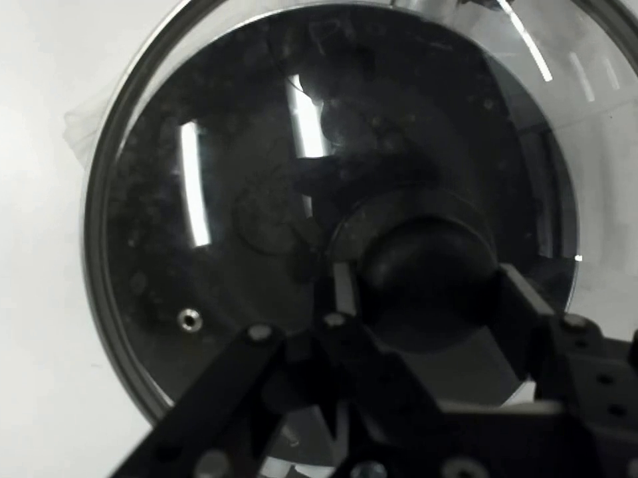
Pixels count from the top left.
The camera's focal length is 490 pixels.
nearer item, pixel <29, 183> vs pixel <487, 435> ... pixel <487, 435>
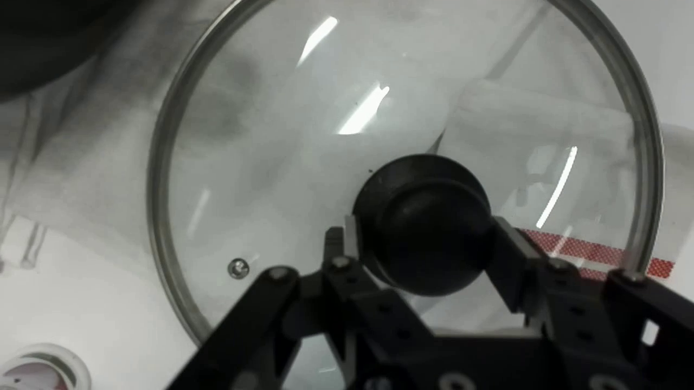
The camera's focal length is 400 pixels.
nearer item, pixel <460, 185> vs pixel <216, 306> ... pixel <460, 185>
